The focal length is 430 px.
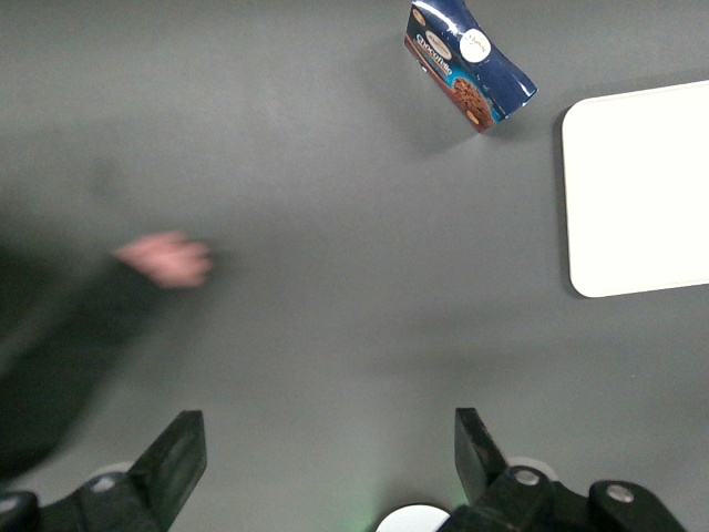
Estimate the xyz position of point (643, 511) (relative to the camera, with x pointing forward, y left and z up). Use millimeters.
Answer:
(89, -59, -50)

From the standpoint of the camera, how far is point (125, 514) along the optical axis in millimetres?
87

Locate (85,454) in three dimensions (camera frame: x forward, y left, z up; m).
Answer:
(0.297, 0.189, -0.128)

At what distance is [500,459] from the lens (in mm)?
114

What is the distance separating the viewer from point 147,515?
0.09 m

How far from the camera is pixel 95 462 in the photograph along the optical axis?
0.979 ft

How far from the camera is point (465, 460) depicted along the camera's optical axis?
131 mm

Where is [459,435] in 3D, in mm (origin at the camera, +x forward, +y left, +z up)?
(138, -33, -52)

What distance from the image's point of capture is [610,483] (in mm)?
98

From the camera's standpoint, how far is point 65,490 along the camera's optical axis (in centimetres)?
29.8

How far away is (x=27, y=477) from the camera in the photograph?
0.973ft

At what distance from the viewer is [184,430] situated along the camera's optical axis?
135 millimetres
